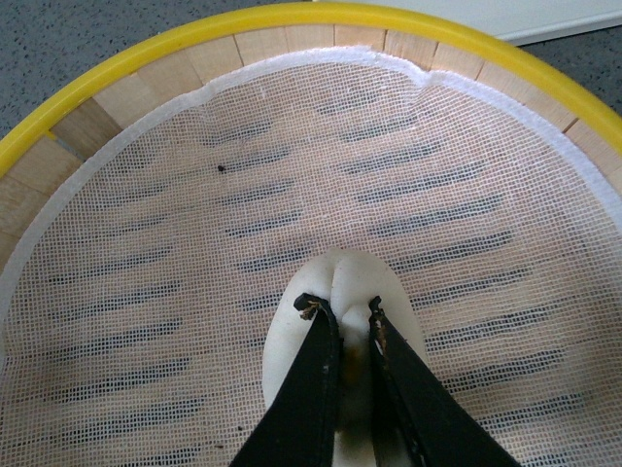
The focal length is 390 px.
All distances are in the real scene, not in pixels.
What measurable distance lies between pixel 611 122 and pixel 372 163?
0.073 metres

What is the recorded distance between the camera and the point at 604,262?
0.380 ft

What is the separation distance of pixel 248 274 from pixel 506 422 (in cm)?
9.4

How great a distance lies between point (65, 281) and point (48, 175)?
38 millimetres

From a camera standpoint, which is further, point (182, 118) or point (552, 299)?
point (182, 118)

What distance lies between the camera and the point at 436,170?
14.3 cm

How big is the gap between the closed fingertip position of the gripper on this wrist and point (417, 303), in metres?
0.039

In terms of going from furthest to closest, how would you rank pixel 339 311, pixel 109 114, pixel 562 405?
pixel 109 114 > pixel 562 405 > pixel 339 311

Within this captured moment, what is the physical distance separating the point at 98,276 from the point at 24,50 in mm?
167

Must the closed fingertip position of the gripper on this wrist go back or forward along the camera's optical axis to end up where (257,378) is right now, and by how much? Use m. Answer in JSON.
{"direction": "forward", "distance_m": 0.023}

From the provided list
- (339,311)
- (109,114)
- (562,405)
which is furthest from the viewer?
(109,114)

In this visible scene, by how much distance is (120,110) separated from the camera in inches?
5.45

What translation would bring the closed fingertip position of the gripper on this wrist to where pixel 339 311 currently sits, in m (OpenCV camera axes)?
(-0.002, -0.005, -0.016)

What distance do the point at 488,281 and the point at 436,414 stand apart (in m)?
0.079

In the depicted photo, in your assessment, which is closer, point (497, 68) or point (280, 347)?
point (280, 347)

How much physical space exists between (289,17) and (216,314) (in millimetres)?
104

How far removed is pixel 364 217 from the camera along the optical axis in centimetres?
14.1

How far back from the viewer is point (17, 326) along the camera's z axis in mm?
127

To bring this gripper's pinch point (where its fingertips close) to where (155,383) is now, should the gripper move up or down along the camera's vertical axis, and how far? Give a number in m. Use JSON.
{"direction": "down", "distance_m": 0.026}

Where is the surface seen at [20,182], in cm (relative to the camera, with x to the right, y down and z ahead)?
(-9.5, -1.9, 12.6)

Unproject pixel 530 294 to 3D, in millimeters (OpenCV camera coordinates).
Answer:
(72, 18, 126)

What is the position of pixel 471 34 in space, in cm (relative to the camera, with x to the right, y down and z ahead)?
(5.1, -6.4, 12.1)

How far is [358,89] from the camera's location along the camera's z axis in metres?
0.146

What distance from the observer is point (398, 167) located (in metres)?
0.146

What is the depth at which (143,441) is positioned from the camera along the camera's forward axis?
0.394 feet

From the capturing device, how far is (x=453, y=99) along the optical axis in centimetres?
13.5

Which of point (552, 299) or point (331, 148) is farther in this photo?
point (331, 148)
